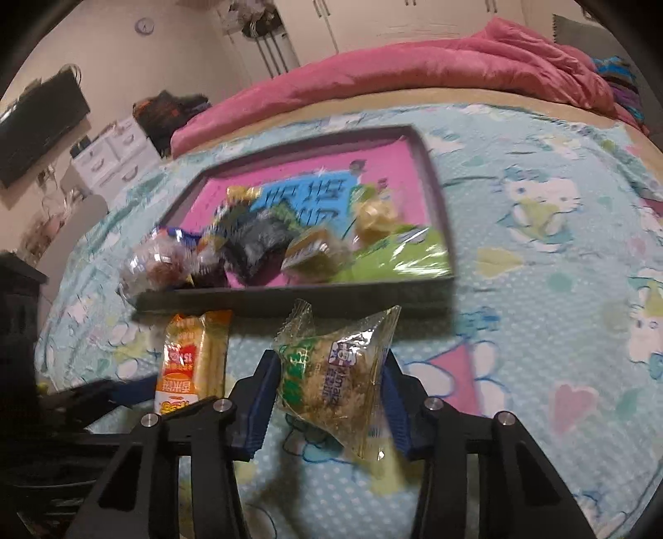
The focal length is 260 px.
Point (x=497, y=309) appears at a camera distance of 12.7 centimeters.
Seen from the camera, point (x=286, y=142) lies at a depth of 28.6 centimeters.
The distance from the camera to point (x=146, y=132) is 121.8 centimeters.
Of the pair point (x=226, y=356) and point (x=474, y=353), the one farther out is point (x=226, y=356).
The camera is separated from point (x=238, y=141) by 44.7 centimeters.
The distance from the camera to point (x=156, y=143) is 127.1 centimeters.
